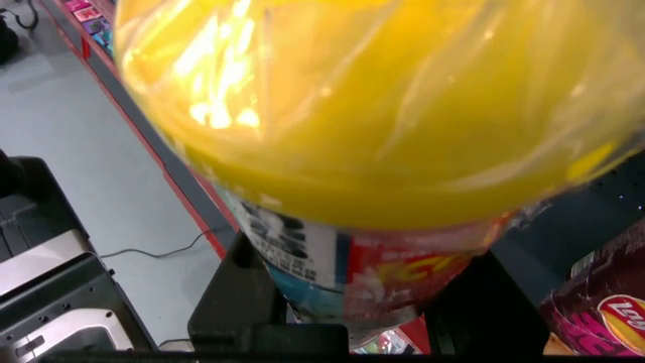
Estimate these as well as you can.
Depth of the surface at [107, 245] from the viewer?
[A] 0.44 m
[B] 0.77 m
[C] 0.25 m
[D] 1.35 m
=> D
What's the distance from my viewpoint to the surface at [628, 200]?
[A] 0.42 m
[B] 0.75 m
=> A
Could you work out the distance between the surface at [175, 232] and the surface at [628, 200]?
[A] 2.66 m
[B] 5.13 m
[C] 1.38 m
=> C
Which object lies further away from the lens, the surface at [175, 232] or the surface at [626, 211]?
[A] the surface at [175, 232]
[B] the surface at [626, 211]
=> A
